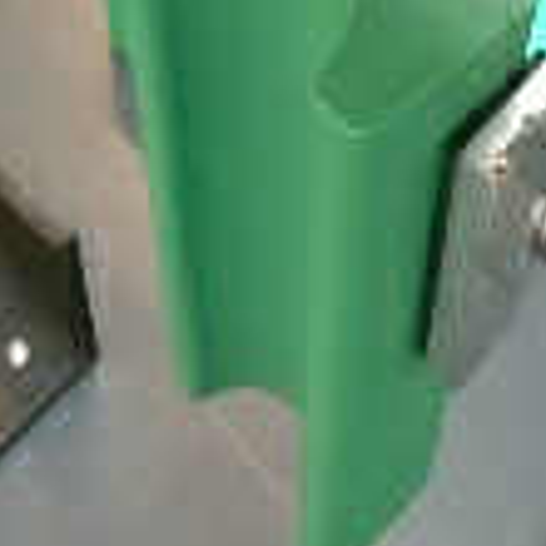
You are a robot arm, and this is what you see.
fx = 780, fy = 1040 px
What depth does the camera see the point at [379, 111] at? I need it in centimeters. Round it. 10 centimeters
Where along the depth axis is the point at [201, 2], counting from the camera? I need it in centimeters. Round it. 14 centimeters
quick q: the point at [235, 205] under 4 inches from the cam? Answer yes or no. no
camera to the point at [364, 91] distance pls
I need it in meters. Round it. 0.10 meters
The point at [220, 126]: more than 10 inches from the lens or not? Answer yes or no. no
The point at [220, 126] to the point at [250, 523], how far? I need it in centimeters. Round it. 24 centimeters
